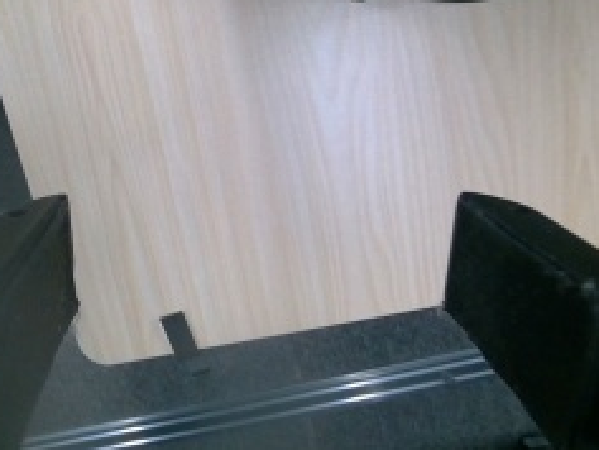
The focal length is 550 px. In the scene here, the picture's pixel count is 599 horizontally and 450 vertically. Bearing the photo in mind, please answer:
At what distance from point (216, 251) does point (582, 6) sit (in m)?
0.321

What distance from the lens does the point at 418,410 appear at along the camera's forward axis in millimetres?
1327

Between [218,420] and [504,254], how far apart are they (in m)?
1.280

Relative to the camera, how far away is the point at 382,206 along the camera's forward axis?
450mm

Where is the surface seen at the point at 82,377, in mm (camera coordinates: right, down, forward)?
(-484, 342, 1183)

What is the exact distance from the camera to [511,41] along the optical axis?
41.6 cm

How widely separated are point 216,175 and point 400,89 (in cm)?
15.1

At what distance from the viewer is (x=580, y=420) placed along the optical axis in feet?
0.252

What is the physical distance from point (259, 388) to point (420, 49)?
99.1cm

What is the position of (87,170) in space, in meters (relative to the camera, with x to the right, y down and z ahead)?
(-0.163, -0.041, 0.401)

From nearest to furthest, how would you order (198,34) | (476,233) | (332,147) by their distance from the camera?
(476,233)
(198,34)
(332,147)

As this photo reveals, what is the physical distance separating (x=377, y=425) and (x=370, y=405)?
61mm

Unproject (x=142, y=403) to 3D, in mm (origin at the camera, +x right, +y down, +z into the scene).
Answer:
(-356, 404, 1226)

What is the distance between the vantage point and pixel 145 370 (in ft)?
3.926

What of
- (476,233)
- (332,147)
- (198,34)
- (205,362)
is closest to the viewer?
(476,233)

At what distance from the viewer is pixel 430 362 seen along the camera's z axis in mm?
1285

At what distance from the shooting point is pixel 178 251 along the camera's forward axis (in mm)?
437

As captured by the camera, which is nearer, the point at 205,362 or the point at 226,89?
the point at 226,89

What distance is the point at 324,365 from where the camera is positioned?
1250 millimetres

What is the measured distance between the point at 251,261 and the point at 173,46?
0.180m

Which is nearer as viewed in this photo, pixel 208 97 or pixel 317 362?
pixel 208 97

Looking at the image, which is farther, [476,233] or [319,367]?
[319,367]

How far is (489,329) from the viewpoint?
3.71 inches
